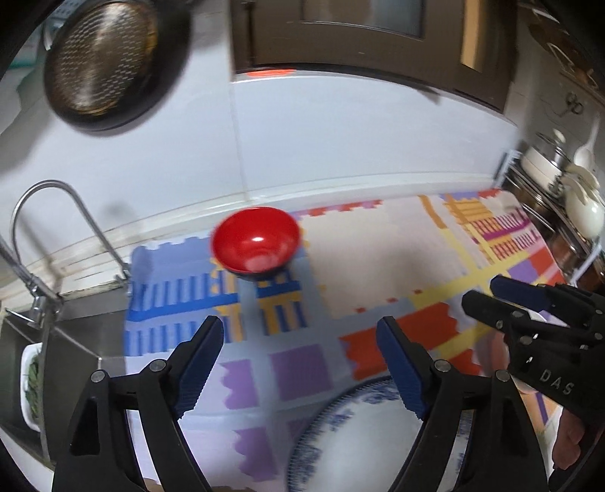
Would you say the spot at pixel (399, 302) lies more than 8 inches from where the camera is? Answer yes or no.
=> yes
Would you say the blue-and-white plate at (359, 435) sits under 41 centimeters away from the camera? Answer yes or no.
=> yes
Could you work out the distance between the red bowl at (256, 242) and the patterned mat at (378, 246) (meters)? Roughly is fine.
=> about 0.19 meters
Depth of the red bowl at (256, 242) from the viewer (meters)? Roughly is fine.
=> about 0.33 meters
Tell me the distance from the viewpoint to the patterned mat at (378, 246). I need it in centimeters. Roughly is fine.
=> about 35 centimeters
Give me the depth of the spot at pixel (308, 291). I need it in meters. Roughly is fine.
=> about 0.31 meters
